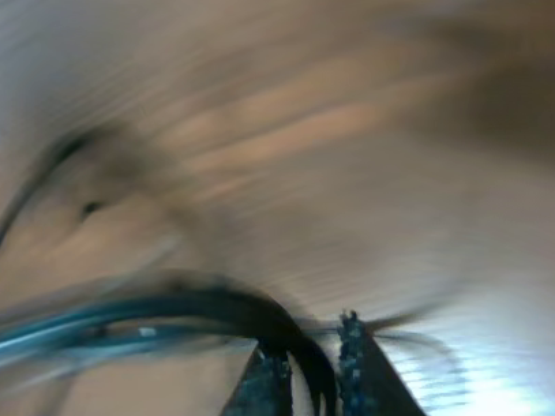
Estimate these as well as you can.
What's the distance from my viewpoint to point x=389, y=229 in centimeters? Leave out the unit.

21.8

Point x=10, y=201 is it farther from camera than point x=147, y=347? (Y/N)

Y

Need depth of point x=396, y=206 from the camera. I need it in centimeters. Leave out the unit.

21.7

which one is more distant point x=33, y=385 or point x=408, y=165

point x=33, y=385

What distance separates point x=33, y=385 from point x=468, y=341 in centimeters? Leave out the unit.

33.1

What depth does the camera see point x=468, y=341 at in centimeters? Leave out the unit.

19.9

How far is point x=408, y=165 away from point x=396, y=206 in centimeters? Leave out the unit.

2.1

